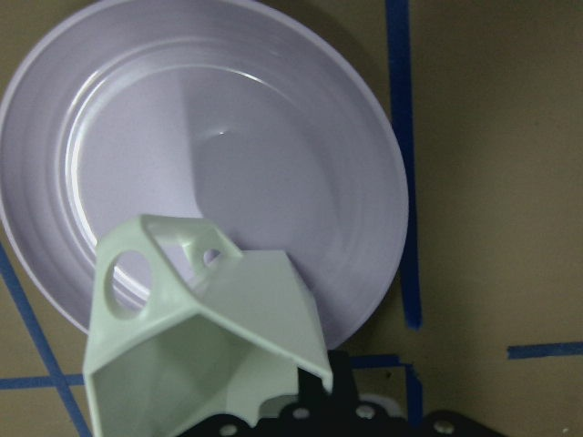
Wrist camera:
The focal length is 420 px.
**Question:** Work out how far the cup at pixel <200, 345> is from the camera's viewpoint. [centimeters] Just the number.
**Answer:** 18.1

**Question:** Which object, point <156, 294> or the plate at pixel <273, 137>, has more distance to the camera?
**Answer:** plate at pixel <273, 137>

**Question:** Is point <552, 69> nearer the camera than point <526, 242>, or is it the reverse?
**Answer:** point <552, 69>

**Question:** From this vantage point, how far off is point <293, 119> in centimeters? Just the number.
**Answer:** 20.1

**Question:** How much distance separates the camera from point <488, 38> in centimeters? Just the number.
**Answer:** 18.5

